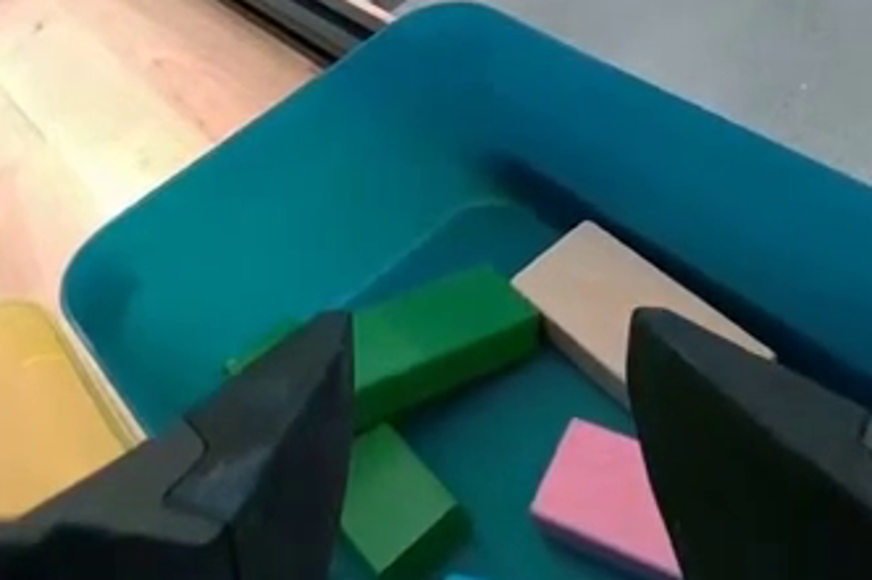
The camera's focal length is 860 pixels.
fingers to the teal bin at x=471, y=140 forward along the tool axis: 15 cm
